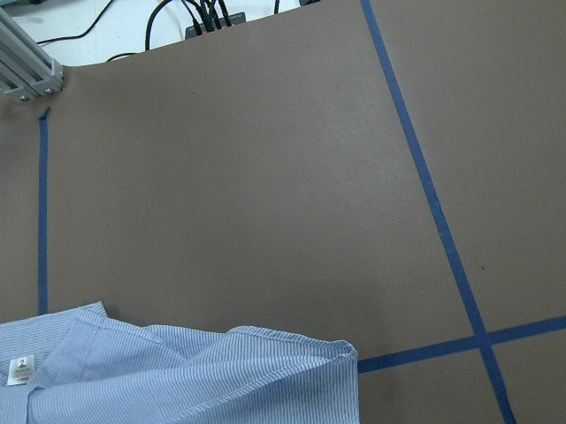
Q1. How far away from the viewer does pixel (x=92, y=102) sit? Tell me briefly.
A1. Pixel (x=92, y=102) sits 484 mm from the camera.

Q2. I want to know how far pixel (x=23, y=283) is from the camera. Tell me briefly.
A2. Pixel (x=23, y=283) lies at roughly 421 mm from the camera.

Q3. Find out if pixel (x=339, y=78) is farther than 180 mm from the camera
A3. Yes

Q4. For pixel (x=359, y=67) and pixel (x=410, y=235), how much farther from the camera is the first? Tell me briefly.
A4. In this image, pixel (x=359, y=67) is behind pixel (x=410, y=235) by roughly 68 mm.

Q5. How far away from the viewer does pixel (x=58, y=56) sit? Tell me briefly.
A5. The distance between the lens and pixel (x=58, y=56) is 662 mm.

